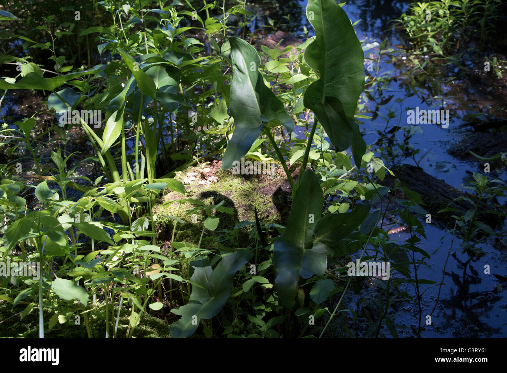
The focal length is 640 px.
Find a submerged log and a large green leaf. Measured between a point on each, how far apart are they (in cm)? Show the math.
Submerged log: pixel (439, 197), depth ≈ 237.1 cm
Large green leaf: pixel (300, 240), depth ≈ 164.7 cm
Offset in the image plane ≈ 58.0 cm
Depth offset = 237.1 − 164.7 = 72.4 cm
Straight-line distance = √(offset in the image plane² + depth offset²) = √(58.0² + 72.4²) = 92.8 cm
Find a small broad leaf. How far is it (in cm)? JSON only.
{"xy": [207, 292], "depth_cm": 167.5}
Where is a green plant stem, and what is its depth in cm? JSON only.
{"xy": [40, 293], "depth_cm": 152.8}
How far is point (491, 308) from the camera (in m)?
1.92
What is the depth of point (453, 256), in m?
2.11
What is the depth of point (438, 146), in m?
2.72
